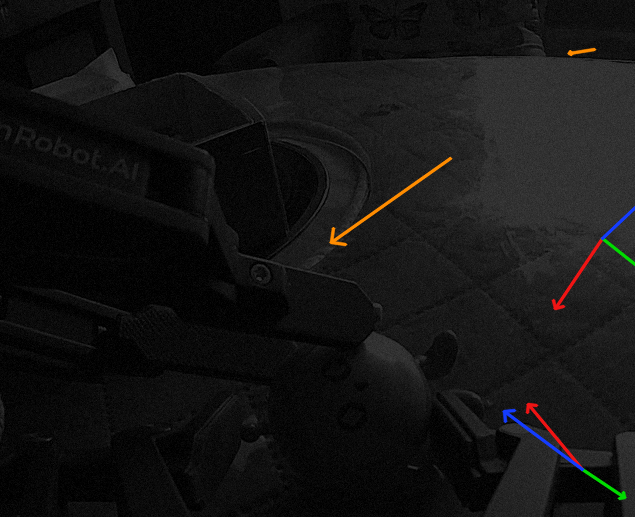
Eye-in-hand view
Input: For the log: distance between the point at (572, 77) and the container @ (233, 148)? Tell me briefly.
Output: roughly 0.356 metres
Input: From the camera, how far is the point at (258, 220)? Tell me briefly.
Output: It's about 0.291 metres away.
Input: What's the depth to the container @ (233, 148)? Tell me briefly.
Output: Approximately 0.266 metres.
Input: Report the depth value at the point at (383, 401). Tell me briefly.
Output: It's 0.123 metres away.
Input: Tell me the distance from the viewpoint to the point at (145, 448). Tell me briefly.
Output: Estimated at 0.085 metres.
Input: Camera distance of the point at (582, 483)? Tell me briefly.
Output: Its depth is about 0.081 metres.
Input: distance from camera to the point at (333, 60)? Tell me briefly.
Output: Its depth is about 1.548 metres.
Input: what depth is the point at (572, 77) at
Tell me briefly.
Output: It's about 0.450 metres away.
